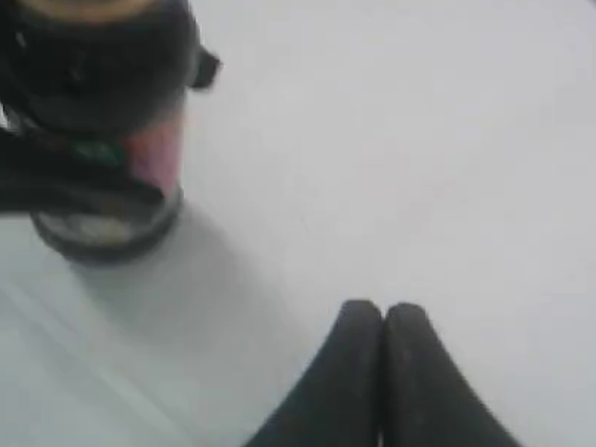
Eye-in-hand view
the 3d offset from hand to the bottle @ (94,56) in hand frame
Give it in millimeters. 76 to the left, then 31 up, then 95 forward
